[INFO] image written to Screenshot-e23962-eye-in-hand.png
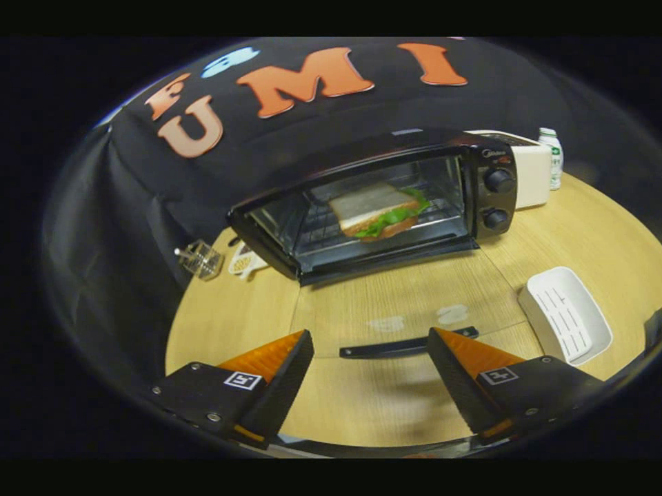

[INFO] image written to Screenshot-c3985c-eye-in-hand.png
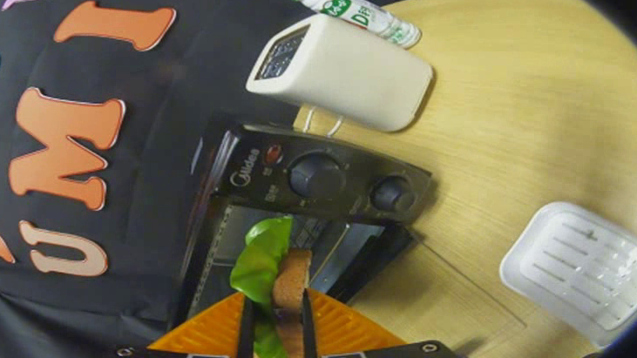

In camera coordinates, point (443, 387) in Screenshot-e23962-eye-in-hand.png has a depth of 6.7 inches.
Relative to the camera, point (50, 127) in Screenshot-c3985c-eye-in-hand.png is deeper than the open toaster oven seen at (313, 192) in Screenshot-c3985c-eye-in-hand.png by 10.6 inches.
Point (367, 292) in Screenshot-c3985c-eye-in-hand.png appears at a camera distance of 11.3 inches.
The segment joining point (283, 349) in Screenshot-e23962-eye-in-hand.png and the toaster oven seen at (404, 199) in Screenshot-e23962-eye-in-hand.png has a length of 9.8 inches.
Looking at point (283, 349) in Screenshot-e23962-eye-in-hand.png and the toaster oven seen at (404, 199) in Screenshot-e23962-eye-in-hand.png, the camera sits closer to point (283, 349) in Screenshot-e23962-eye-in-hand.png.
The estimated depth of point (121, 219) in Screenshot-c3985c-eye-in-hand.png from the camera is 25.7 inches.
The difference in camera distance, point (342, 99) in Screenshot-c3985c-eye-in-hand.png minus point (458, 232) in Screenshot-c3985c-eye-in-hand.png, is 1.9 inches.
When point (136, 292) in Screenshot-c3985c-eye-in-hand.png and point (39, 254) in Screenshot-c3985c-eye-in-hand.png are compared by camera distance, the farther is point (136, 292) in Screenshot-c3985c-eye-in-hand.png.
